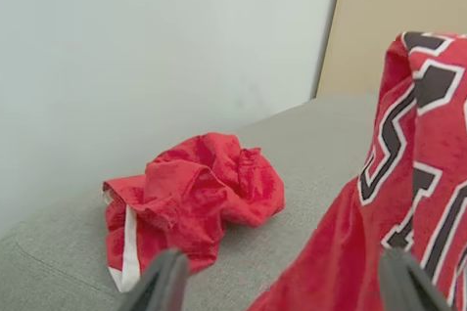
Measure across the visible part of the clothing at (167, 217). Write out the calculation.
True size ~ 18.1 cm
Opposite edges: (107, 249), (269, 165)
Apparent size = sqrt((269 - 107)**2 + (249 - 165)**2) = 182 px
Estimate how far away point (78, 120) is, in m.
0.79
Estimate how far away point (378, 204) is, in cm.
21.4
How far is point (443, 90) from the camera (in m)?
0.19
